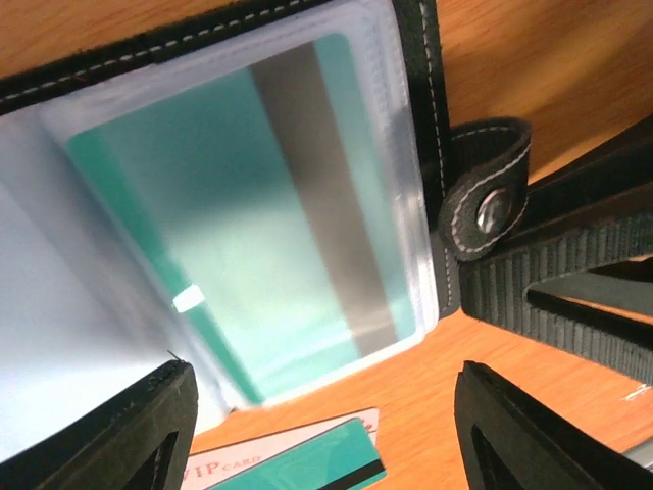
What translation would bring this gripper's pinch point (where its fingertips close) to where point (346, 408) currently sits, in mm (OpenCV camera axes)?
(8, 30, 57)

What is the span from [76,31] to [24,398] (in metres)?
0.09

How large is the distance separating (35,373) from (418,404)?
134 millimetres

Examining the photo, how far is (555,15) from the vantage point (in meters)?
0.10

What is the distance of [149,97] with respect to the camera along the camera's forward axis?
0.07 metres

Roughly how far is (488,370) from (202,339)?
67mm

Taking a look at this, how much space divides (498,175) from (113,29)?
0.258 ft

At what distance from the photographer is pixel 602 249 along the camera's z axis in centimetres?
7.8

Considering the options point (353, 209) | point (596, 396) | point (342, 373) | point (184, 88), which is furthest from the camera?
point (596, 396)

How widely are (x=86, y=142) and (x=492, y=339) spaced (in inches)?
5.87

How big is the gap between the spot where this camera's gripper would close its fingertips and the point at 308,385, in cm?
2.4

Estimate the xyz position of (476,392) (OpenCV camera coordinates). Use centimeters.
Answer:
(3.3, 3.2, 8.5)

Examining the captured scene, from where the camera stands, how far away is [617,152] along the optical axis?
0.328 feet

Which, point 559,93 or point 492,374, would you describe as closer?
point 492,374

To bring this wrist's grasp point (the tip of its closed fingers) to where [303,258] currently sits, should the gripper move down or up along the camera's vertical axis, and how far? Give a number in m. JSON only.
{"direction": "up", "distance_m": 0.030}

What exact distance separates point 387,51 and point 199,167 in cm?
4.3

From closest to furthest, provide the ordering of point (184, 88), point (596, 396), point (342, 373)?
point (184, 88) → point (342, 373) → point (596, 396)

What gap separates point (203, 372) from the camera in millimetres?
109

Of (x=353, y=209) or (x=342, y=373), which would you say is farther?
(x=342, y=373)

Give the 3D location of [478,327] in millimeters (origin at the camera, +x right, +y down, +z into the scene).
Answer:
(58, 32, 149)

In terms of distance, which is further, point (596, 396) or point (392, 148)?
point (596, 396)

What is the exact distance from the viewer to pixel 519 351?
0.17 metres

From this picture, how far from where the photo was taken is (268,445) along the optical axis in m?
0.15

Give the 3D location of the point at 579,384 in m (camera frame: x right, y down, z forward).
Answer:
(0.127, 0.070, 0.196)

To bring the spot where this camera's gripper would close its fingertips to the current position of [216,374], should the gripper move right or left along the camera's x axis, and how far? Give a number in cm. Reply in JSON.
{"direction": "left", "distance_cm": 2.9}

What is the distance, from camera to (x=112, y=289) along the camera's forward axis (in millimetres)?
95

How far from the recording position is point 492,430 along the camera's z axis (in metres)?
0.08
